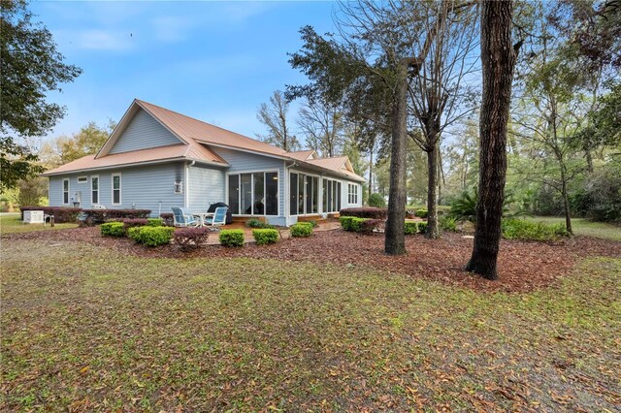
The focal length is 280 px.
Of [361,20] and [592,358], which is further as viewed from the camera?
[361,20]

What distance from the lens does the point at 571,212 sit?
16.7m

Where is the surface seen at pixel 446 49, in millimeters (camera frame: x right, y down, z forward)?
(3692, -4244, 7527)

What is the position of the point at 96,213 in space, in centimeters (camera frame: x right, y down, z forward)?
(-969, 33, 1259)

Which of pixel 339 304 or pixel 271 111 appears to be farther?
pixel 271 111

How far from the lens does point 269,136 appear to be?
104 ft

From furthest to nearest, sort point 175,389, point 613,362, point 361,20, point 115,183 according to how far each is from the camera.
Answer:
1. point 115,183
2. point 361,20
3. point 613,362
4. point 175,389

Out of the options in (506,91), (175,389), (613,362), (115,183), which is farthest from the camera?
(115,183)

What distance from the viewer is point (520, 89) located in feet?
30.9

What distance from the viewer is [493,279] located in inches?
195

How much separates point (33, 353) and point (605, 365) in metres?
5.41

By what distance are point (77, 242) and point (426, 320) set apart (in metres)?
9.83

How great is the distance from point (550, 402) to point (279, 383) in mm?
2032

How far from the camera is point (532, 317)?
3523mm

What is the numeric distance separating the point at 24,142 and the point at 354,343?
656 inches

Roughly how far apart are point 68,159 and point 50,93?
91.0ft

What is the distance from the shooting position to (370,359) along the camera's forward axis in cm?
255

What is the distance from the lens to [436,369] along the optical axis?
2.42 metres

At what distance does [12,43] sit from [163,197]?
6647 millimetres

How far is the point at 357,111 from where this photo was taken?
8.77m

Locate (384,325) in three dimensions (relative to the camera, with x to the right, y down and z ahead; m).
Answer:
(0.86, 1.37, 3.21)

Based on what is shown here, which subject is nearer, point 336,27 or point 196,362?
point 196,362

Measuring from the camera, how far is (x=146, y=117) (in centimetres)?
1500
